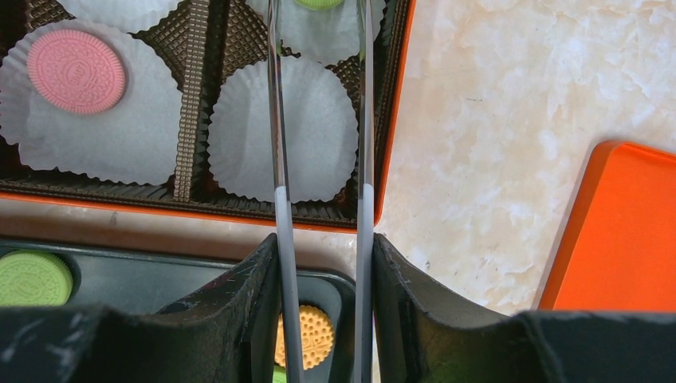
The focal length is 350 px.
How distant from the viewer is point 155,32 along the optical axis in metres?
0.198

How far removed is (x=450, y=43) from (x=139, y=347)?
25.8 centimetres

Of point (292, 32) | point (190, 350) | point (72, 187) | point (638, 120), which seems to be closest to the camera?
point (190, 350)

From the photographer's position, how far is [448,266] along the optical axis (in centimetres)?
27.1

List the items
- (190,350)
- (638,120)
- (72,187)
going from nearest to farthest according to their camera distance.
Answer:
(190,350)
(72,187)
(638,120)

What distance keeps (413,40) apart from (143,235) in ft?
0.738

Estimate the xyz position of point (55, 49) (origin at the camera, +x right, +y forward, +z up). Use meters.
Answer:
(-0.152, 0.183, 0.078)

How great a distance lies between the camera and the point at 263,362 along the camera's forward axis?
0.301 feet

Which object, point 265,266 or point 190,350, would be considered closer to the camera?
point 190,350

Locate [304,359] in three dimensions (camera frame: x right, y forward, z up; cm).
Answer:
(-2.4, 24.9, -12.0)

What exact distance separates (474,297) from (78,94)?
30.7 cm

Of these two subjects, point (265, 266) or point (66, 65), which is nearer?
point (265, 266)

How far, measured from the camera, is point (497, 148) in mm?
262

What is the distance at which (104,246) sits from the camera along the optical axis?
22.1cm

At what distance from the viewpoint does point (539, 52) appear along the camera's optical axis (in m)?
0.254

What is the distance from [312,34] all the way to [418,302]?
17.8 cm

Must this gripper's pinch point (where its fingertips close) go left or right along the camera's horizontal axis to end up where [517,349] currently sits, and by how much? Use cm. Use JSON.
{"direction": "right", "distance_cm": 2.2}

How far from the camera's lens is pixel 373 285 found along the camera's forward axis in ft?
0.410

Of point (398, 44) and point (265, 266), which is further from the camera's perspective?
point (398, 44)

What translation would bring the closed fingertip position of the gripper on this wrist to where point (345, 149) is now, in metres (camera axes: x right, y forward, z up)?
(0.009, 0.076, 0.049)

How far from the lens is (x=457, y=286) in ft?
0.905

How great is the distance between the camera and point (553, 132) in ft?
0.878

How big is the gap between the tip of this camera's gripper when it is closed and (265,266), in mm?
47

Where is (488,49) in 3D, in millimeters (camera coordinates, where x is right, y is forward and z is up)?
(108, 247, 104)

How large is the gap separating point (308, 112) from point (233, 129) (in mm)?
48

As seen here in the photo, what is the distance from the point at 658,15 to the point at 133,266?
43.0cm

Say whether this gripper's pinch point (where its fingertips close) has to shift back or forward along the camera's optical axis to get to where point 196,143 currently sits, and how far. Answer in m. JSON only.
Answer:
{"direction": "forward", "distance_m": 0.032}
